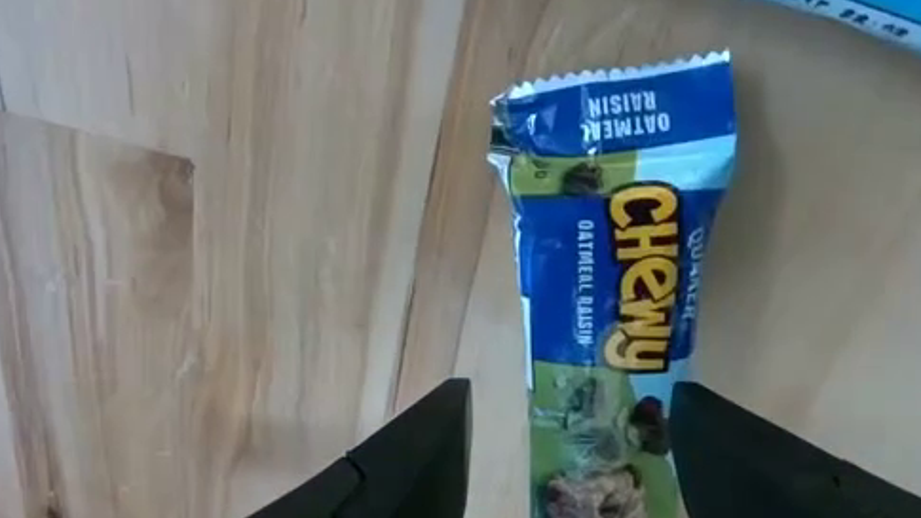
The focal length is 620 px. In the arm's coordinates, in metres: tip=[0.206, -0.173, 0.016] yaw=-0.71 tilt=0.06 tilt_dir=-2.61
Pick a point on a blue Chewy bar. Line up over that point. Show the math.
Blue Chewy bar: at (606, 348)
Going straight down, the gripper lands at: (579, 399)
Offset right in the image ~ 0.004 m
Offset up in the image ~ 0.012 m
Image right, in the arm's axes = (cos(yaw), sin(yaw)) = (cos(-0.71), sin(-0.71)) = (0.758, -0.652)
Image up, in the arm's axes = (-sin(yaw), cos(yaw)) = (0.652, 0.758)
Move = offset right * image right + offset up * image up = 0.004 * (0.758, -0.652) + 0.012 * (0.652, 0.758) = (0.011, 0.006) m
Goal = tip + move = (0.206, -0.173) + (0.011, 0.006) = (0.217, -0.167) m
Distance to move = sqrt(0.011**2 + 0.006**2) = 0.013 m
Lined up before the move (within 0.02 m)? 0.013 < 0.02, so yes
